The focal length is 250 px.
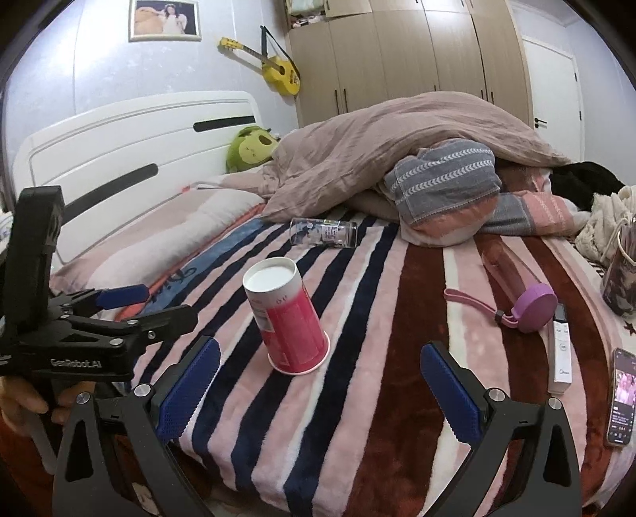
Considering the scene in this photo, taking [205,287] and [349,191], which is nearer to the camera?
[205,287]

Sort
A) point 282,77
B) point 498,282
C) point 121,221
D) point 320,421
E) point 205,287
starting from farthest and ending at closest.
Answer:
point 282,77 > point 121,221 > point 205,287 > point 498,282 > point 320,421

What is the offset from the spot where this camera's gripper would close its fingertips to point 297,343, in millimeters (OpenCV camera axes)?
(-23, 40, 124)

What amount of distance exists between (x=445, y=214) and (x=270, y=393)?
0.427m

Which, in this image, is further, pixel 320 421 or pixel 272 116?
pixel 272 116

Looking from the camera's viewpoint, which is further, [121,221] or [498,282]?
[121,221]

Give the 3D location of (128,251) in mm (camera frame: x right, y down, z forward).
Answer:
(-421, -43, 426)

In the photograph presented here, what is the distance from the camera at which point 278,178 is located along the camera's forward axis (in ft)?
2.905

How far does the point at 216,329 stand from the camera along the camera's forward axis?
0.348 metres

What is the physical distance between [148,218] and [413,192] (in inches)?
34.01

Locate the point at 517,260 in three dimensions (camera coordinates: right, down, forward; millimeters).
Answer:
(344, -19, 317)

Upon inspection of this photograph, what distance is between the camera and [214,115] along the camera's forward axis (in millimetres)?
1039

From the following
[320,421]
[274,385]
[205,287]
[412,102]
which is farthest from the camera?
[412,102]

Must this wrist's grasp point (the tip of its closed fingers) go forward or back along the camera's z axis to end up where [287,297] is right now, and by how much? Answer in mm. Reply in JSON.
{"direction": "forward", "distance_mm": 98}

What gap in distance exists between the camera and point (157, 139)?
0.772 m

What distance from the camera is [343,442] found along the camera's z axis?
197mm

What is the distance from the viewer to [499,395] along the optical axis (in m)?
0.059

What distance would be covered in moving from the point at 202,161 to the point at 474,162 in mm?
1134

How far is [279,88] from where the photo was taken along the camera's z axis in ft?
5.394

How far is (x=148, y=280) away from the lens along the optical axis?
42.9 centimetres

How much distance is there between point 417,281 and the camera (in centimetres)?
37.4

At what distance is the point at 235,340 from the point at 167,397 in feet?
0.917

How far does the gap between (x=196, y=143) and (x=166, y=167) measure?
0.223 m

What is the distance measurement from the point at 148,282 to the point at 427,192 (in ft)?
1.993

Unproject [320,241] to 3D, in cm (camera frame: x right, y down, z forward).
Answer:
(0.6, -6.6, 53.3)

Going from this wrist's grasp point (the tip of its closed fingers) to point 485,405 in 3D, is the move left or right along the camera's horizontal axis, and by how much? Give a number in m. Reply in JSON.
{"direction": "right", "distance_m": 0.055}

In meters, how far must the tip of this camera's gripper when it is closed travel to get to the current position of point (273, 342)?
0.139
